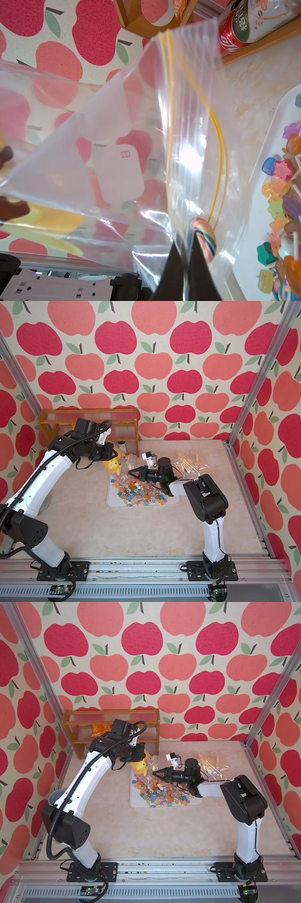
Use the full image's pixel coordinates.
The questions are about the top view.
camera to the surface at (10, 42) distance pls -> 58.1 centimeters.
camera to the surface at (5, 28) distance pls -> 57.3 centimeters.
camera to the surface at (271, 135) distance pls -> 21.2 centimeters.
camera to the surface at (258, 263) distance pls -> 18.7 centimeters.
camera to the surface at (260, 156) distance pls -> 22.5 centimeters.
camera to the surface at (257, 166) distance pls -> 22.7 centimeters.
